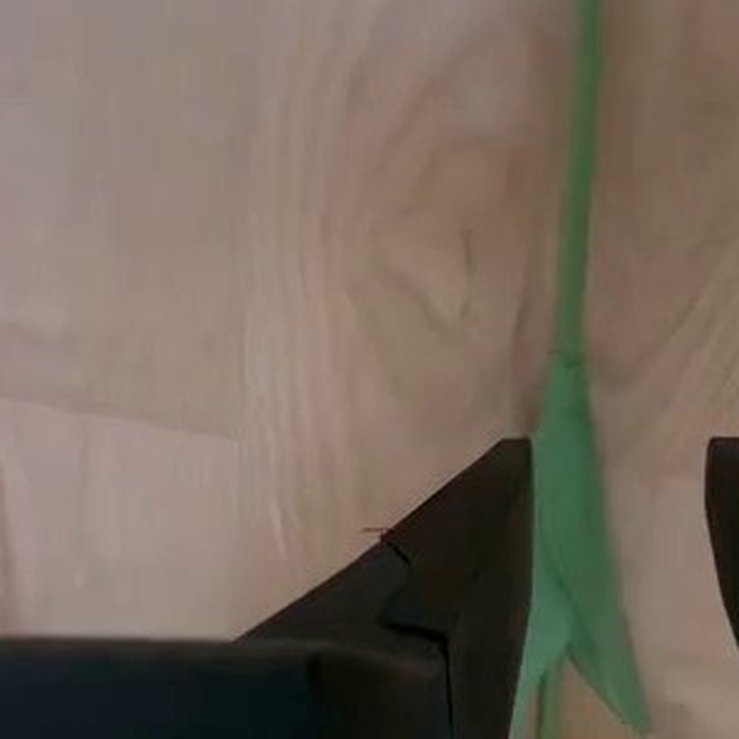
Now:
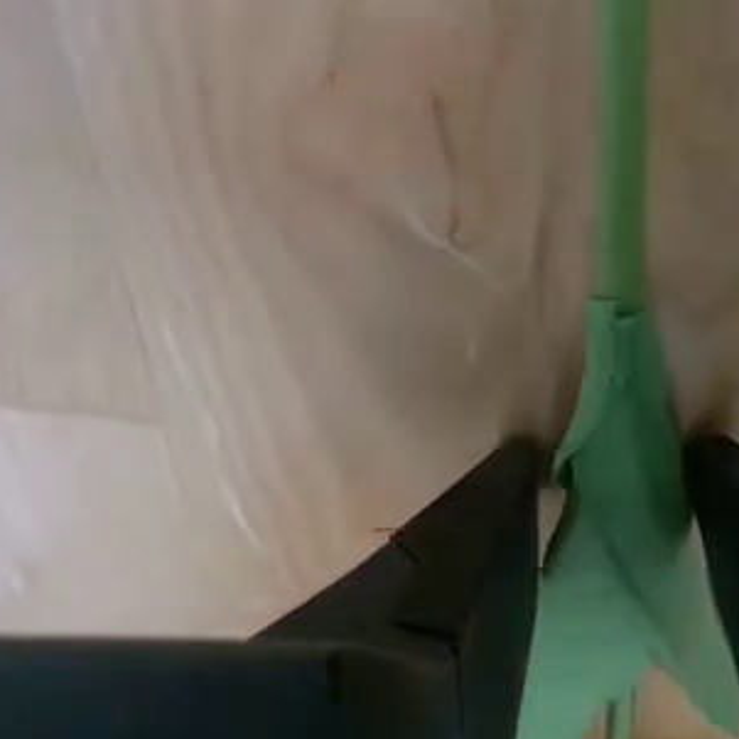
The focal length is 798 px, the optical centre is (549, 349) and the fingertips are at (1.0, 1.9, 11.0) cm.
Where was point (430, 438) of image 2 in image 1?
[431, 463]
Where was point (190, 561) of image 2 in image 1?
[228, 568]
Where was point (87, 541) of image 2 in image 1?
[151, 543]
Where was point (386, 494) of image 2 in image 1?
[391, 510]
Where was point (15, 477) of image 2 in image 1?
[115, 482]
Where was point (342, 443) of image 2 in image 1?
[366, 469]
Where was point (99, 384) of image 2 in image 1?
[202, 405]
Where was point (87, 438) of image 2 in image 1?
[182, 450]
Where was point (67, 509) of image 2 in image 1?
[145, 513]
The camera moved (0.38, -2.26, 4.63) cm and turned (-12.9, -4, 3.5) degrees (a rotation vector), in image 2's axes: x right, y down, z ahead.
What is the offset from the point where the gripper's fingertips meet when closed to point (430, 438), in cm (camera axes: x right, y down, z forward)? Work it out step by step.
In image 1: (431, 463)
Lens distortion: small
Without the rotation = (431, 463) rotated by (12.9, 4, -3.5) degrees = (490, 287)
Disparity in y = 287 - 438 = -151 px
Pixels from centre = 287 - 349 = -62 px
Depth = (focal length · move down - pixels from centre · move ahead) / disparity = (798 · (-2.26) - (-62) · 4.63) / (-151) = (-1803.48 - (-287.06)) / (-151) = -1516.42 / (-151) = 10.0 cm
Right of the camera = (x - centre x) · depth / focal length = (430 - 549) · 10.0 / 798 = -1.5 cm
Down from the camera = (y - centre y) · depth / focal length = (438 - 349) · 10.0 / 798 = 1.1 cm
Offset = (right, down, depth) - fingertips = (-1.5, 1.1, 10.0) - (1.0, 1.9, 11.0) = (-2.5, -0.8, -1.0) cm
If I closed now, would that point be between the fingertips? maybe
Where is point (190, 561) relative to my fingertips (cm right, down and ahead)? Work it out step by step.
In image 1: (228, 568)
Lens distortion: small
Without the rotation = (228, 568) rotated by (12.9, 4, -3.5) degrees = (309, 396)
Disparity in y = 396 - 561 = -165 px
Pixels from centre = 396 - 349 = 47 px
Depth = (focal length · move down - pixels from centre · move ahead) / disparity = (798 · (-2.26) - 47 · 4.63) / (-165) = (-1803.48 - 217.61) / (-165) = -2021.09 / (-165) = 12.2 cm
Right of the camera = (x - centre x) · depth / focal length = (190 - 549) · 12.2 / 798 = -5.5 cm
Down from the camera = (y - centre y) · depth / focal length = (561 - 349) · 12.2 / 798 = 3.2 cm
Offset = (right, down, depth) - fingertips = (-5.5, 3.2, 12.2) - (1.0, 1.9, 11.0) = (-6.5, 1.3, 1.2) cm
If I closed now, would that point be between the fingertips? no
